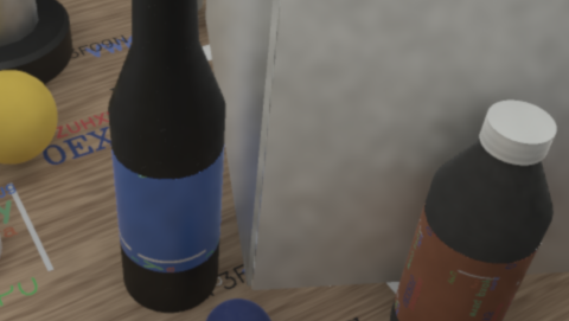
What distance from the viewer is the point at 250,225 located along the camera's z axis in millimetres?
440

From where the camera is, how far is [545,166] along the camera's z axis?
430mm

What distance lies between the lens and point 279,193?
0.411 m

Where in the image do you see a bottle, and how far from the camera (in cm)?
(475,239), 36.9 cm

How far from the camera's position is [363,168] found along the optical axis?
0.408 metres

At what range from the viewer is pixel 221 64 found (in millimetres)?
564

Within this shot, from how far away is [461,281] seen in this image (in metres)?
0.390

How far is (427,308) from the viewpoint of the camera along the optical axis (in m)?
0.417

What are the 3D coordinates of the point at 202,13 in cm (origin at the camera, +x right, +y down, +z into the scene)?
(-7.6, -13.6, 68.8)

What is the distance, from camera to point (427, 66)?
1.199 ft

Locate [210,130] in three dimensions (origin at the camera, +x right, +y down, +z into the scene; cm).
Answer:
(-3.6, -1.4, 36.5)
